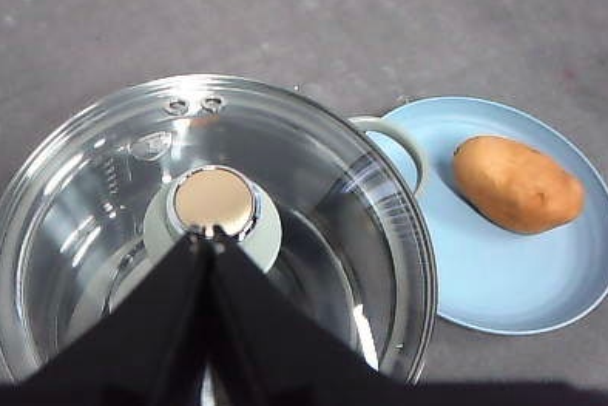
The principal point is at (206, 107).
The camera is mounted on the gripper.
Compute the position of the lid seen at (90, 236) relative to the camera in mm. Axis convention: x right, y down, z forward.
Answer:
[-72, 81, 435]
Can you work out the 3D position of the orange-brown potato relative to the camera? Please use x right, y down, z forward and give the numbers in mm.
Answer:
[220, 54, 507]
